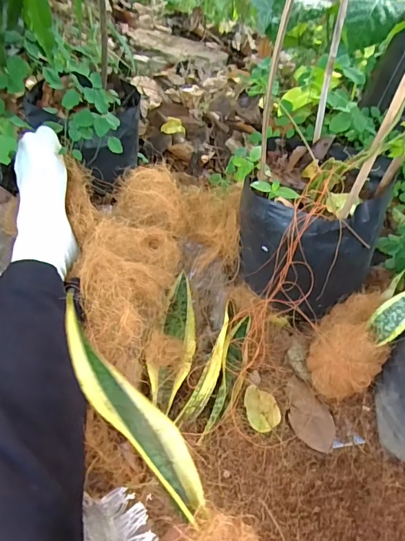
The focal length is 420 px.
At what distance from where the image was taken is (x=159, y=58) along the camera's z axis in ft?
3.70

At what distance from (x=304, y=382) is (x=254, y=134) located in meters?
0.56

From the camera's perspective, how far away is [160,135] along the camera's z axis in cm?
91.1

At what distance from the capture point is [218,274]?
697mm

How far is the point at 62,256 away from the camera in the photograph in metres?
0.66

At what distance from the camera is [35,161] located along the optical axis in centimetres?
66.6

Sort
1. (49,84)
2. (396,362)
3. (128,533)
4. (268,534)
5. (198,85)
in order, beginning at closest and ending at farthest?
(128,533) → (268,534) → (396,362) → (49,84) → (198,85)

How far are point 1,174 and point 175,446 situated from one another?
0.57 meters

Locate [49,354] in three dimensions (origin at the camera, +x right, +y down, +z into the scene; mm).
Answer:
(-194, 106, 529)

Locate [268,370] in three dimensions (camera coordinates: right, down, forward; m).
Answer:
(0.102, 0.154, 0.639)

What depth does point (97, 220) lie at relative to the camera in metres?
0.70

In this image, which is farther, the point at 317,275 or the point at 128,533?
the point at 317,275

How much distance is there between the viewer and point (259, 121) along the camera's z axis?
94.9 centimetres

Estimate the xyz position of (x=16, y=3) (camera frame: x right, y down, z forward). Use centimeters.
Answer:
(-30.9, -44.4, 69.3)

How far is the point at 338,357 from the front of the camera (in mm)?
578

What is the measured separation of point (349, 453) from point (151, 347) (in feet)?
1.01

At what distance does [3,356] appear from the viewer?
1.647ft

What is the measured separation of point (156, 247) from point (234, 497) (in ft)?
1.20

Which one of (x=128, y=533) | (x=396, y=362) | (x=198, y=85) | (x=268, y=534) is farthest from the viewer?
(x=198, y=85)

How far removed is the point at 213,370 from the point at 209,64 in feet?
3.03

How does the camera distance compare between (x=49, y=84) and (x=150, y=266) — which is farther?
(x=49, y=84)

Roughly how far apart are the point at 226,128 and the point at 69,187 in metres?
0.42

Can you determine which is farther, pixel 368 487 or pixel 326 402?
pixel 326 402
